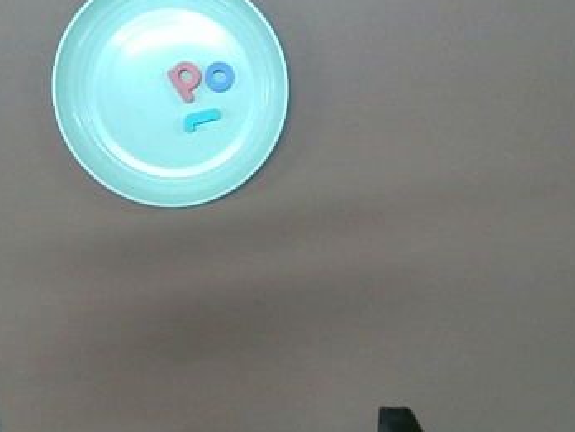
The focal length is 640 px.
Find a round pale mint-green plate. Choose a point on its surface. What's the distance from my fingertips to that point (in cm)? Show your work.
Where the fingertips would meet: at (191, 421), depth: about 16.4 cm
Round pale mint-green plate: at (166, 151), depth: about 56.0 cm
Ahead = object depth - fingertip depth = 56.0 - 16.4 = 39.6 cm
Right of the fingertips: about -4.7 cm
Down from the fingertips: about -8.7 cm
Distance = sqrt(ahead^2 + right^2 + down^2) = sqrt(39.6^2 + (-4.7)^2 + (-8.7)^2) = 40.8 cm
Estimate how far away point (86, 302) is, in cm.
59.1
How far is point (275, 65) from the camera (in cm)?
53.5
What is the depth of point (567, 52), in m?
0.56
